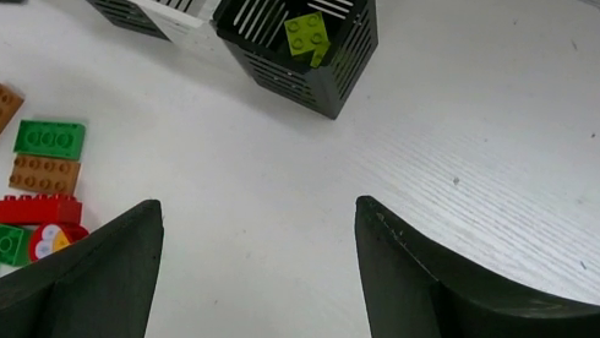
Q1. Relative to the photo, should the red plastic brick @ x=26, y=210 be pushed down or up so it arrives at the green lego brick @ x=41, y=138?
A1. Up.

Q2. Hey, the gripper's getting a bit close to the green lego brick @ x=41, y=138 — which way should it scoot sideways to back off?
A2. Right.

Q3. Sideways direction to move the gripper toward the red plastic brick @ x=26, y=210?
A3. Left.

